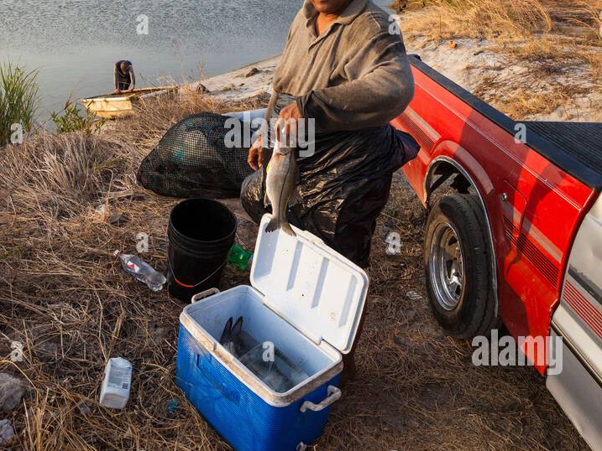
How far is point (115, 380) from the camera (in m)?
2.94
